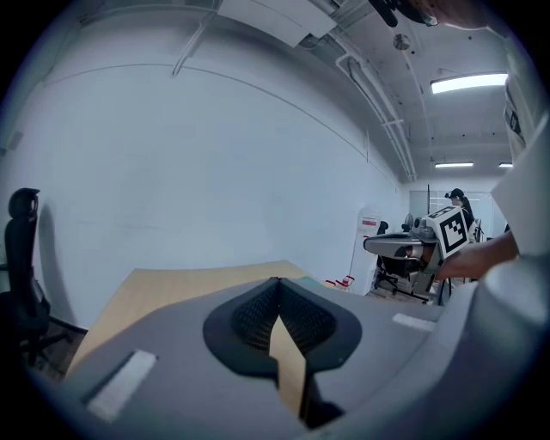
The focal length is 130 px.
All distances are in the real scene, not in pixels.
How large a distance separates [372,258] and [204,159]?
2.050 m

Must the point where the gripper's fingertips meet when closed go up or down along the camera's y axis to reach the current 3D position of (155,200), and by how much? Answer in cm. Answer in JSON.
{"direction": "up", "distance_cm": 14.5}

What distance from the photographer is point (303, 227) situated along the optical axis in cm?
110.0

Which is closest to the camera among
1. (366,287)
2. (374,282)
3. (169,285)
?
(169,285)

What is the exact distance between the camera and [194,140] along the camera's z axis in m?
0.624

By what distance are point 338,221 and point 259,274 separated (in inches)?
42.19

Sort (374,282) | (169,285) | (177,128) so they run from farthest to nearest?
(374,282) → (177,128) → (169,285)

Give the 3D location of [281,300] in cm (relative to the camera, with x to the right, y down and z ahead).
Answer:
(0.4, 7.0, 9.8)

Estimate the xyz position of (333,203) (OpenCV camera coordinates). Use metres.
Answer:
(0.586, -0.149, 1.299)

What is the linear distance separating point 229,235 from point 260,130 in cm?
76.8

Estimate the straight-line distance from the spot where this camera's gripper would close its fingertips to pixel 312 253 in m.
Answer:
1.165

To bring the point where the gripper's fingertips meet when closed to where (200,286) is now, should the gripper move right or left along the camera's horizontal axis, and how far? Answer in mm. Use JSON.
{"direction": "left", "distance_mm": 352}

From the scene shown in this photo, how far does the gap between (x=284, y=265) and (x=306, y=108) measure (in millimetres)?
1429

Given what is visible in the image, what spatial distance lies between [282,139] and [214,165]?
55.9 centimetres

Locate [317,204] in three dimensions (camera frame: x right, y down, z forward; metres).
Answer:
(0.375, -0.125, 1.176)

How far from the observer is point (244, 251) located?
835 millimetres

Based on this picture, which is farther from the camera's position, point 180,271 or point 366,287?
point 366,287

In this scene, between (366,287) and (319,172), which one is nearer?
(319,172)

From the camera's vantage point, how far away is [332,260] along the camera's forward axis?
1378 millimetres

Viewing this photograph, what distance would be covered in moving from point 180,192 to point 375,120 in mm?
3633

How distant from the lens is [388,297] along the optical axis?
1373 millimetres

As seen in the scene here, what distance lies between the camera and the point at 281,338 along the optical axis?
11.67 inches

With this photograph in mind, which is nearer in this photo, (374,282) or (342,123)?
(342,123)

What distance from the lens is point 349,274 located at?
5.449ft

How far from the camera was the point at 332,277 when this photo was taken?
1419 millimetres

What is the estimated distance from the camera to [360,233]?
63.85 inches

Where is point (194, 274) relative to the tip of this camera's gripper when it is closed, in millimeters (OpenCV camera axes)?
(-442, 248, 476)
